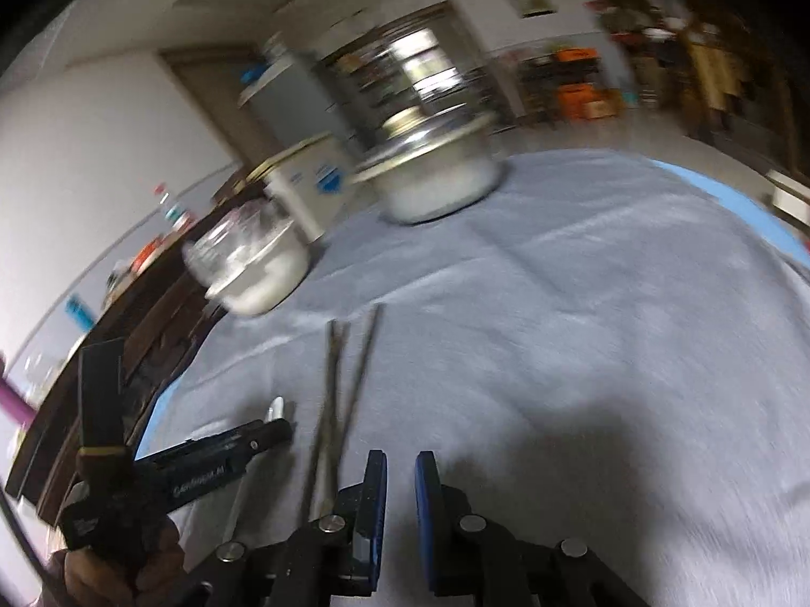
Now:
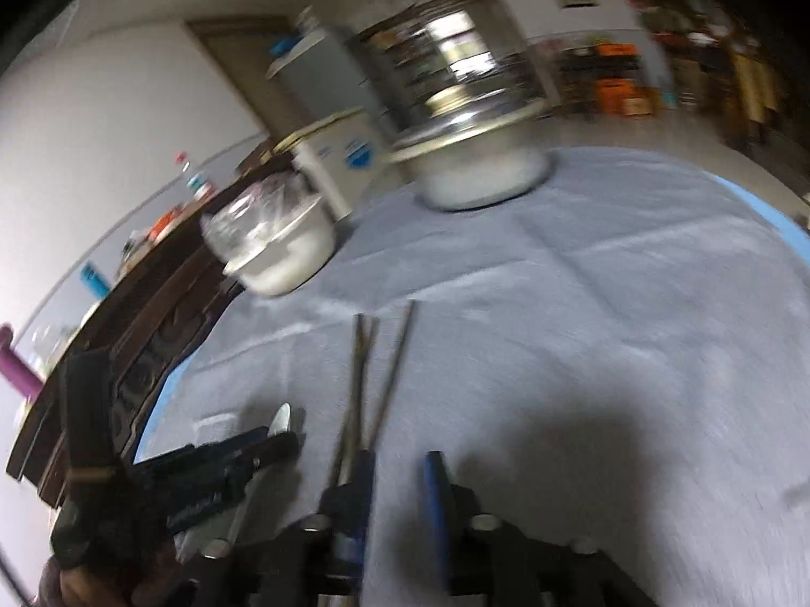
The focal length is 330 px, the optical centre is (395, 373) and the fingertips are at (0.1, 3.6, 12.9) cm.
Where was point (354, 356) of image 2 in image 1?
[328, 356]
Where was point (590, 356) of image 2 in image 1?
[532, 328]
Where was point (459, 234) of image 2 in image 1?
[417, 244]
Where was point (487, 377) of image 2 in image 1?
[444, 359]
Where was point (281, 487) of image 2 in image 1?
[276, 471]
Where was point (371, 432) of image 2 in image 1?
[346, 416]
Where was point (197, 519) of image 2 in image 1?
[202, 491]
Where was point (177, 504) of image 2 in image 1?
[183, 478]
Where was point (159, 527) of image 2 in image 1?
[167, 496]
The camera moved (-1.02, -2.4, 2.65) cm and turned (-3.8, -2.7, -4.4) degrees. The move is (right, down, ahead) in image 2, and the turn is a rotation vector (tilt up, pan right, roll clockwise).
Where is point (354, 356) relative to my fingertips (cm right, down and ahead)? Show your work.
In image 1: (328, 356)
Lens distortion: small
Corrected for the turn = (328, 356) rotated by (3.8, 2.7, 4.4) degrees = (346, 330)
Shift in y = 330 - 356 = -26 px
Pixels from centre = 330 - 373 = -43 px
Depth = (focal length * move down - pixels from centre * move ahead) / shift = (330 * (-2.4) - (-43) * 2.65) / (-26) = (-792 - (-113.95)) / (-26) = -678.05 / (-26) = 26.1 cm
Right of the camera = (x - centre x) * depth / focal length = (354 - 395) * 26.1 / 330 = -3.2 cm
Down from the camera = (y - centre y) * depth / focal length = (356 - 373) * 26.1 / 330 = -1.3 cm
Offset = (right, down, depth) - fingertips = (-3.2, -1.3, 26.1) - (0.1, 3.6, 12.9) = (-3.3, -4.9, 13.2) cm
Is that point where the fingertips would close? no
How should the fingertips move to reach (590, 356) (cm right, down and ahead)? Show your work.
In image 1: (532, 328)
Lens distortion: large, but it has little effect on this depth
Corrected for the turn = (532, 328) rotated by (3.8, 2.7, 4.4) degrees = (556, 316)
Shift in y = 316 - 356 = -40 px
Pixels from centre = 316 - 373 = -57 px
Depth = (focal length * move down - pixels from centre * move ahead) / shift = (330 * (-2.4) - (-57) * 2.65) / (-40) = (-792 - (-151.05)) / (-40) = -640.95 / (-40) = 16.0 cm
Right of the camera ~ 10.8 cm
Down from the camera ~ -1.0 cm
Offset = (right, down, depth) - fingertips = (10.8, -1.0, 16.0) - (0.1, 3.6, 12.9) = (10.7, -4.6, 3.1) cm
Is that point where the fingertips would close? no
